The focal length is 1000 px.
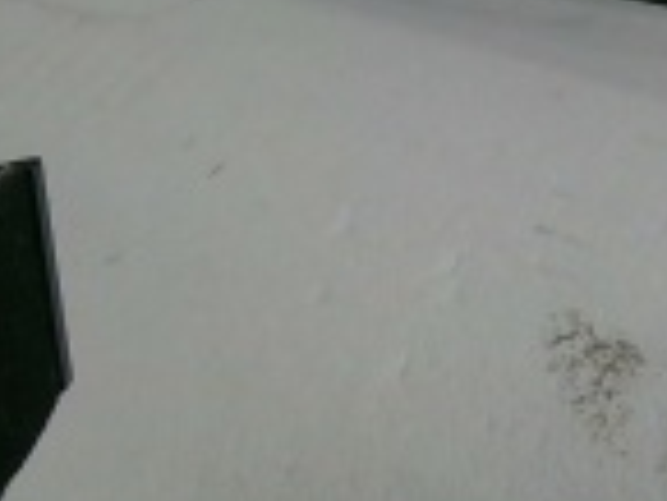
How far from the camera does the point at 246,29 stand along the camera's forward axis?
287 millimetres

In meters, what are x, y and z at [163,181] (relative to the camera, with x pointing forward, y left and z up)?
(0.253, 0.041, 0.018)

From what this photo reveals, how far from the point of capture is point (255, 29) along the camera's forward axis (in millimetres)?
286

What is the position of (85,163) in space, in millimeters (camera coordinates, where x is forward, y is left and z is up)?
(265, 63, 23)

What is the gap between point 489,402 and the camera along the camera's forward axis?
0.613 ft

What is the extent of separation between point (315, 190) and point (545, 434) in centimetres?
8.4

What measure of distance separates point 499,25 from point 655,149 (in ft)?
0.210

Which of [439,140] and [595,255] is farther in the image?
[439,140]

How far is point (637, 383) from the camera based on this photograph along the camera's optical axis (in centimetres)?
18.1

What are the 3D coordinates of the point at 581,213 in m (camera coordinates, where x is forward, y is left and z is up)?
(0.210, -0.053, 0.008)

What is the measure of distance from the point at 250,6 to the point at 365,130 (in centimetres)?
7.4

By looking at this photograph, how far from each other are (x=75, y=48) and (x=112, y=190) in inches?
2.77

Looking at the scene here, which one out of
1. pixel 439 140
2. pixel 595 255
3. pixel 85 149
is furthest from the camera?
pixel 85 149

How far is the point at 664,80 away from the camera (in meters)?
0.230

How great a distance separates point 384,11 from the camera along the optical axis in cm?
27.6

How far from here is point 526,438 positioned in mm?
180

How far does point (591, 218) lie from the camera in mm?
208

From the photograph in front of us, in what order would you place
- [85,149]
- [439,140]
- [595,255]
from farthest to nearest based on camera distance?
[85,149] > [439,140] > [595,255]

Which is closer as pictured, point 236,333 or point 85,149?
point 236,333

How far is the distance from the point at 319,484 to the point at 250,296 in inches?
1.95

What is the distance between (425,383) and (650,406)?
0.042m

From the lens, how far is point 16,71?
304 mm

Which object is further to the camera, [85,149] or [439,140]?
[85,149]
